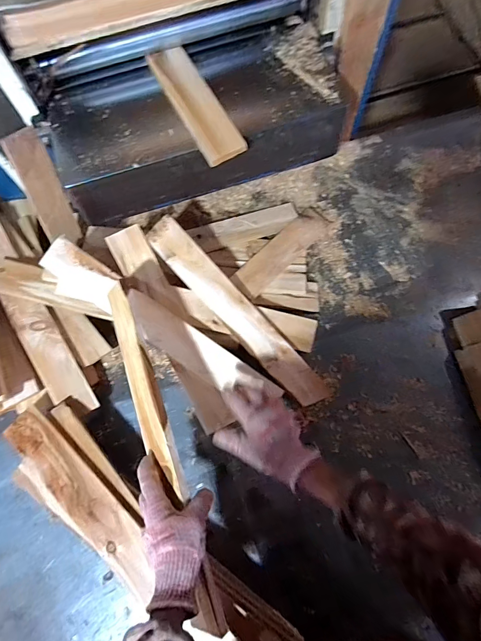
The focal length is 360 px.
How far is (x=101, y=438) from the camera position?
0.70m

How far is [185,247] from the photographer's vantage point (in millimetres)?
695

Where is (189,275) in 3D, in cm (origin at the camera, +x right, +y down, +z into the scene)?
(-10.2, -8.8, 69.0)

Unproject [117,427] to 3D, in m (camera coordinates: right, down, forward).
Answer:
(-0.253, 0.216, 0.720)

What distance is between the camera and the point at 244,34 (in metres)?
0.70

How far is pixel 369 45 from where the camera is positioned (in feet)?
2.28

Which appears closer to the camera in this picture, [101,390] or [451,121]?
[101,390]

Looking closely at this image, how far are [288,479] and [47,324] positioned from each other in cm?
53.4

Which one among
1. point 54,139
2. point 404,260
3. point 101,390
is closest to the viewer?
point 54,139

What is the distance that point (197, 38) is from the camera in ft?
2.23

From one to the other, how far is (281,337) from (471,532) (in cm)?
45.0

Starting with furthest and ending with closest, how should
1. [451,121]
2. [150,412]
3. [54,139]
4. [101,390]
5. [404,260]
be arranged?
1. [451,121]
2. [404,260]
3. [101,390]
4. [54,139]
5. [150,412]

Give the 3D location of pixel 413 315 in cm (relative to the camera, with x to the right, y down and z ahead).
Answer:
(35.6, -1.0, 75.6)

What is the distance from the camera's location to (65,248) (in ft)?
2.12

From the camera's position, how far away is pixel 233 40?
2.262 feet

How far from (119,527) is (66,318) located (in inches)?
15.82

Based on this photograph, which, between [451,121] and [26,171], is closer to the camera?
[26,171]

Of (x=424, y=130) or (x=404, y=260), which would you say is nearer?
(x=404, y=260)

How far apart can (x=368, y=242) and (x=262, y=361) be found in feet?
1.25

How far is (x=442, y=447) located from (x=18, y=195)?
980 mm

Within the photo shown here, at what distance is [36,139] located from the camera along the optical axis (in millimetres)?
638

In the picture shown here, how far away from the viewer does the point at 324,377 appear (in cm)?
72.6

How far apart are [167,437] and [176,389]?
0.22m
